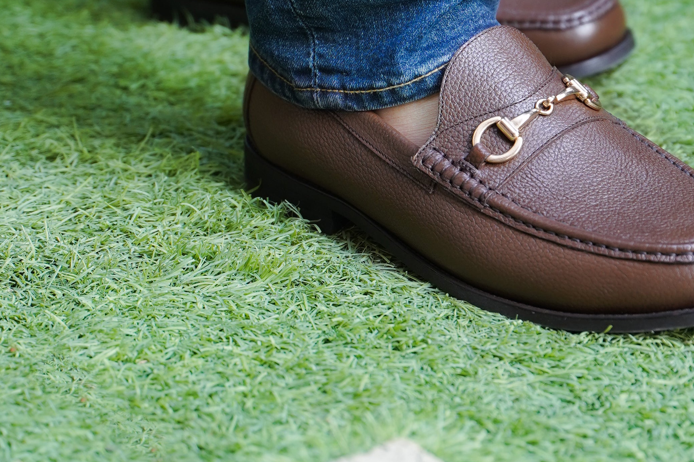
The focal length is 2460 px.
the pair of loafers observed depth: 1.23 m
